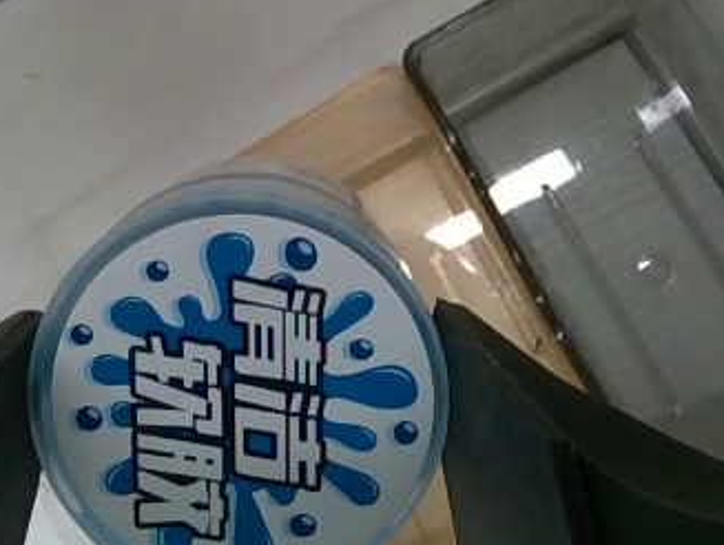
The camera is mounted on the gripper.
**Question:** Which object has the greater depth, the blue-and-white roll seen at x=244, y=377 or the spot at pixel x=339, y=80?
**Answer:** The spot at pixel x=339, y=80

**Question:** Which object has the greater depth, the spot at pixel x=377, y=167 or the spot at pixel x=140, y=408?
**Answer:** The spot at pixel x=377, y=167

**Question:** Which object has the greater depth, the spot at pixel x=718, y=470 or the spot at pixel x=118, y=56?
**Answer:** The spot at pixel x=118, y=56

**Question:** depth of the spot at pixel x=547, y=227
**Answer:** 28.6 cm

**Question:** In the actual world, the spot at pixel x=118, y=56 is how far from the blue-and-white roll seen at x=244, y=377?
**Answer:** 23.2 cm

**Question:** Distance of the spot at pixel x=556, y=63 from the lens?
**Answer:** 28.7 cm

